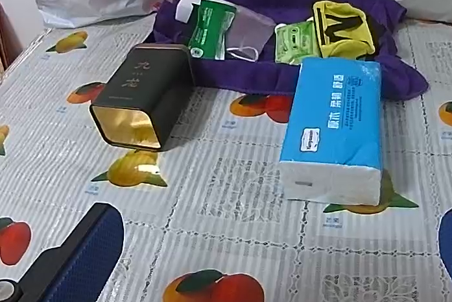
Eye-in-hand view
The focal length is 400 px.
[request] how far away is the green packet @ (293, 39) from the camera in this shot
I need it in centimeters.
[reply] 51.1 cm
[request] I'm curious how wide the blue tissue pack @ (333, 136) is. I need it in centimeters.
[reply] 8.5 cm
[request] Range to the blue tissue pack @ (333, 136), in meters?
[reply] 0.348 m
